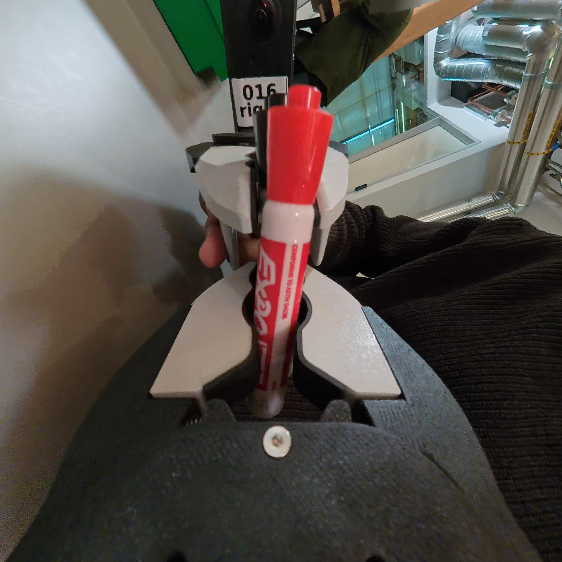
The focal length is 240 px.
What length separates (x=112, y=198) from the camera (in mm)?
137

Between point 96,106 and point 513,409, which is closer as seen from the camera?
point 96,106

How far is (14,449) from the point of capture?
7.8cm

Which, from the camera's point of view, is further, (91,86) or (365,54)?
(365,54)

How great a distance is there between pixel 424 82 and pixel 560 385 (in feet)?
15.15

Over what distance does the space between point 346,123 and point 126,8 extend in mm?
5631

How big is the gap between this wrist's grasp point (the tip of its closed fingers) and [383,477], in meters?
0.11

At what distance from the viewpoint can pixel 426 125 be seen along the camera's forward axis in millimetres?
3255

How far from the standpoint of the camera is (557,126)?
1.94 m

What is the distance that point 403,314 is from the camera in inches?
10.29

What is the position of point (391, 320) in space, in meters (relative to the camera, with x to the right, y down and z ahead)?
(0.122, 0.044, 0.261)

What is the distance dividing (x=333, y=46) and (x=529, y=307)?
1898 millimetres

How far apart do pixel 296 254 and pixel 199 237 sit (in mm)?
155

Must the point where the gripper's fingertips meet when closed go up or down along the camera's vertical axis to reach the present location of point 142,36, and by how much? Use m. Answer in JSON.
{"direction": "up", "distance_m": 0.210}

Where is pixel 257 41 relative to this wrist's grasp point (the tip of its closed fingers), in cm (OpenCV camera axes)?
(-1.3, -14.0, 0.2)

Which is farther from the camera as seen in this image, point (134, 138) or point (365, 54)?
point (365, 54)

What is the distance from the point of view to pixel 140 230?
0.15 m

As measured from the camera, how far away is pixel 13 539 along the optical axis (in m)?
0.07

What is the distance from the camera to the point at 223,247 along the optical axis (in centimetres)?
15.0

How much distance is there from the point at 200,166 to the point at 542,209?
366.5cm

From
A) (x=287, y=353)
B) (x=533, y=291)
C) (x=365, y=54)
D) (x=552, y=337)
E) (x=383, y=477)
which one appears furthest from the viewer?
(x=365, y=54)

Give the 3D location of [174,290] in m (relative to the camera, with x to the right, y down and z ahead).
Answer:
(-0.073, 0.006, 0.163)

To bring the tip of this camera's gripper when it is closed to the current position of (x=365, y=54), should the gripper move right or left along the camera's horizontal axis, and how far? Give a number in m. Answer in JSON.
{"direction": "right", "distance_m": 0.527}

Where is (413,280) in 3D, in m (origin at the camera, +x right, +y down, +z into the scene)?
(0.167, -0.001, 0.297)

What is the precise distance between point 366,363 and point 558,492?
191 mm

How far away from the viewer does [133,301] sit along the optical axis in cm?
13.1

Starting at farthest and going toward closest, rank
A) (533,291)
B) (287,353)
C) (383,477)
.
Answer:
(533,291) > (287,353) > (383,477)
